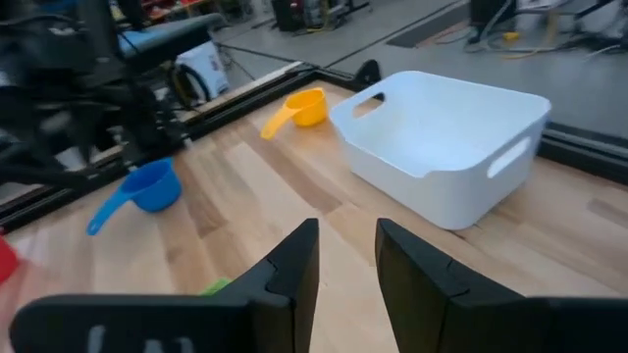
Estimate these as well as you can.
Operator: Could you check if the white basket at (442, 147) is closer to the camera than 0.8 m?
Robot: Yes
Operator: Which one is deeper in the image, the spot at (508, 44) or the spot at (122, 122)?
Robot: The spot at (508, 44)
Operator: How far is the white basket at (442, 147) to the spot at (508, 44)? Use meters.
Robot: Roughly 3.37 m
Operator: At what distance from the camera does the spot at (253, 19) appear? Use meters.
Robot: Roughly 6.18 m
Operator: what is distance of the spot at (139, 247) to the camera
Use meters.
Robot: Roughly 0.41 m
